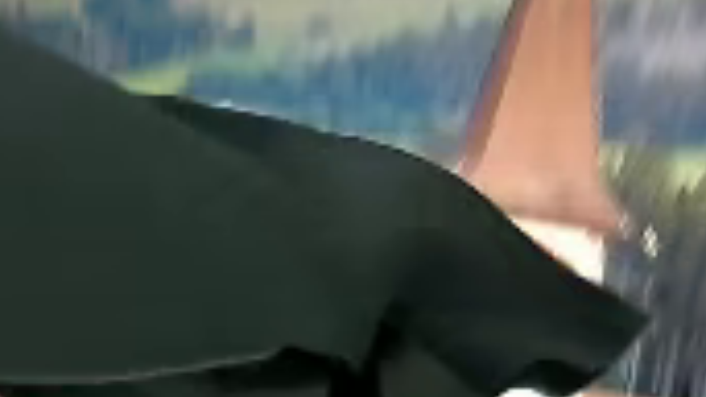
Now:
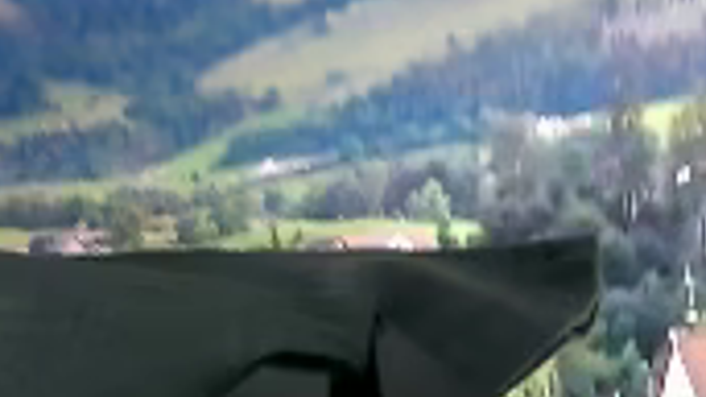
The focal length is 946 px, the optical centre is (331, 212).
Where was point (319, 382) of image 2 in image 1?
on the gripper
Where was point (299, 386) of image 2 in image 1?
on the gripper
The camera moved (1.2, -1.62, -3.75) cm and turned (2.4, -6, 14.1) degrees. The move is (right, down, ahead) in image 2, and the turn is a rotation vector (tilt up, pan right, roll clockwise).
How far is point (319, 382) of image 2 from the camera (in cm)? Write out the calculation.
Same point in image 1: it moves with the camera, so can't triangulate
Depth by eye ≈ 13.3 cm
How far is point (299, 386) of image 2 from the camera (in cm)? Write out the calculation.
Same point in image 1: it moves with the camera, so can't triangulate
Depth by eye ≈ 13.1 cm
